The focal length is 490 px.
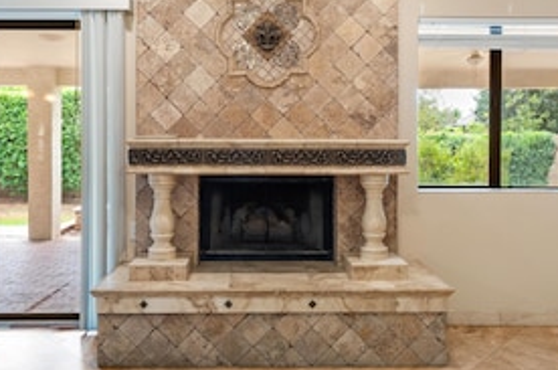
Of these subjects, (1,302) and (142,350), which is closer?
(142,350)

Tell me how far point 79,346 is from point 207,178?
1339 mm

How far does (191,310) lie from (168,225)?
0.56 meters

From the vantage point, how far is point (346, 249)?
3.41 metres

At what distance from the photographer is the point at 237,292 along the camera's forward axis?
284 cm

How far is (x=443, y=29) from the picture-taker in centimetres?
348

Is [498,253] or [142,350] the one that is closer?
[142,350]

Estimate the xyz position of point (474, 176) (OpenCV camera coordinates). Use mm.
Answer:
(1446, -83, 3668)

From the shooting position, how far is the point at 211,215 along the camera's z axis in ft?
11.1

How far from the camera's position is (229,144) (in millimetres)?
2982

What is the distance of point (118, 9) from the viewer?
320 centimetres

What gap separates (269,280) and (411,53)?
184 centimetres

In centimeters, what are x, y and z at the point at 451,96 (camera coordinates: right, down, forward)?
(129, -69, 364)

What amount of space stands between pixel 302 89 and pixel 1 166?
2.31m

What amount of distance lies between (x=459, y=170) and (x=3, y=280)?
3.60 m

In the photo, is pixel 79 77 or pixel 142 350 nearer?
pixel 142 350

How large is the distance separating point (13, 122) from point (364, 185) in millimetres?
2621

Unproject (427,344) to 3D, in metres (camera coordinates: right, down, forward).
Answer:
(0.86, 0.91, 2.94)

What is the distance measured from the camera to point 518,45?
137 inches

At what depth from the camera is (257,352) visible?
2.90 m

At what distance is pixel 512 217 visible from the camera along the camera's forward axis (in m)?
3.55
